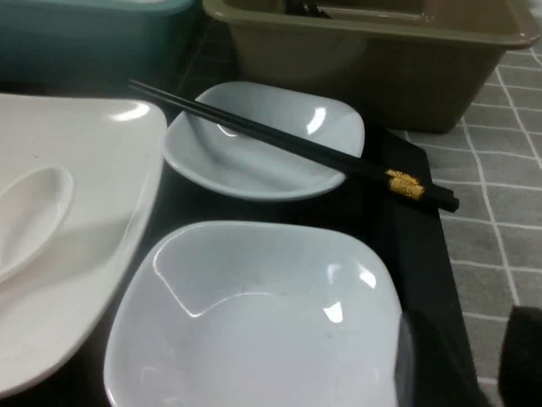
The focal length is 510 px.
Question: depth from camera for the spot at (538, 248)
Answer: 313 millimetres

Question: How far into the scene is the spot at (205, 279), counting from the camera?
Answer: 265 millimetres

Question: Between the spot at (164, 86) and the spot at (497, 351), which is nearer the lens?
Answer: the spot at (497, 351)

